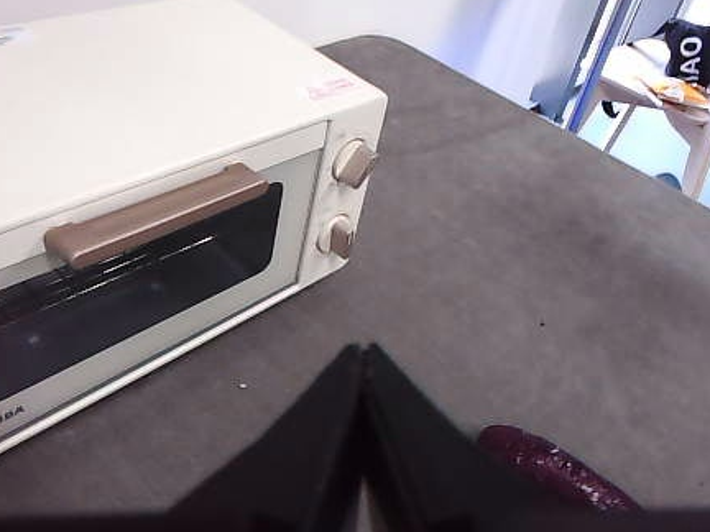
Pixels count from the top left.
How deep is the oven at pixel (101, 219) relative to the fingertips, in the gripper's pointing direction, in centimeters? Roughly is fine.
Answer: 28 centimeters
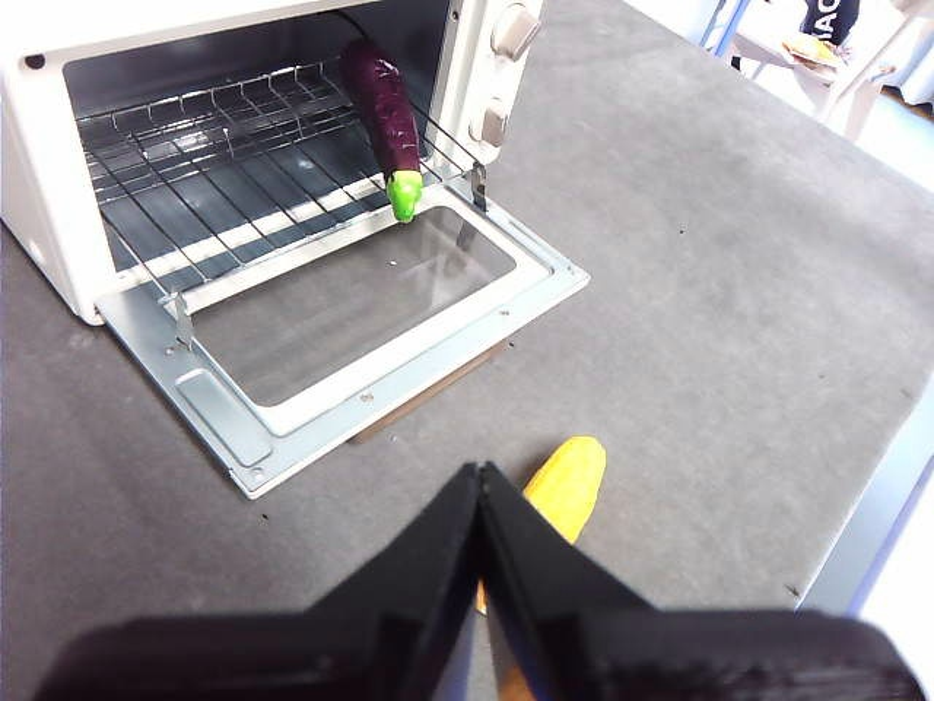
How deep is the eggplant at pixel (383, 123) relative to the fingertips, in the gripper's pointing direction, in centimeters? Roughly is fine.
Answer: 38 centimeters
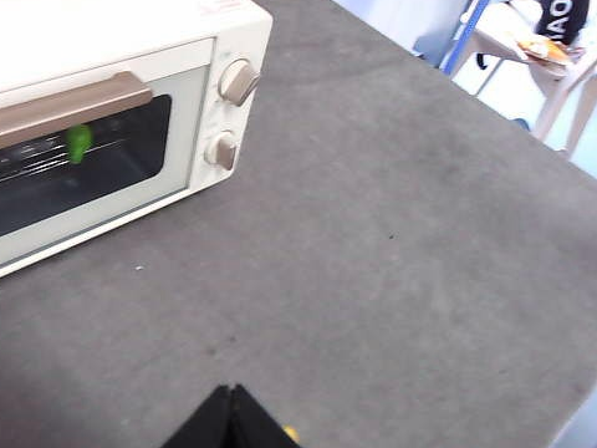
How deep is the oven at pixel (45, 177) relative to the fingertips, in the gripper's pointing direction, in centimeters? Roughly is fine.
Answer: 34 centimeters
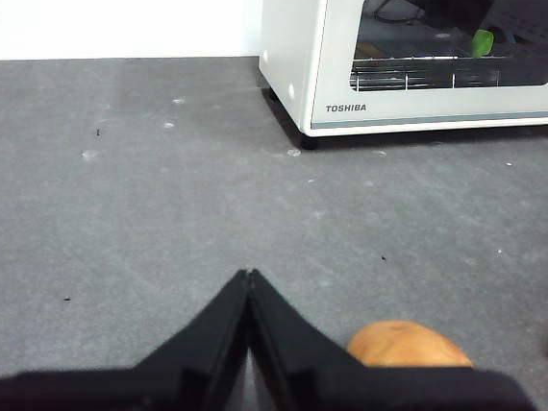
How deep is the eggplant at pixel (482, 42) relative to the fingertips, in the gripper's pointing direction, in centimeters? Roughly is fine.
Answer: 34 centimeters
